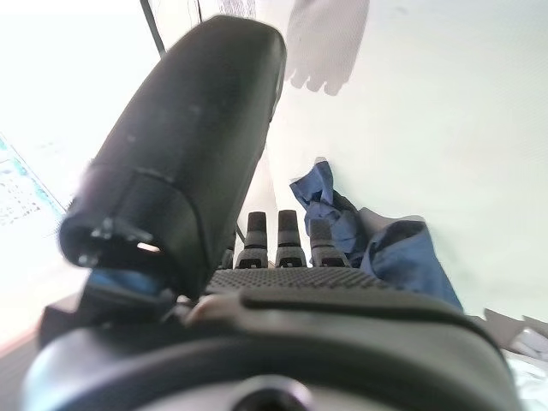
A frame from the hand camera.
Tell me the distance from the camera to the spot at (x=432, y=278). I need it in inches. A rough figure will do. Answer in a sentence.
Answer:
Its depth is about 15 in.
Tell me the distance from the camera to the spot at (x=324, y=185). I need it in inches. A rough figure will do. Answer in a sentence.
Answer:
Its depth is about 19 in.
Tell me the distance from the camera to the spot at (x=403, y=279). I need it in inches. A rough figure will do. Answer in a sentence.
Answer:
Its depth is about 15 in.
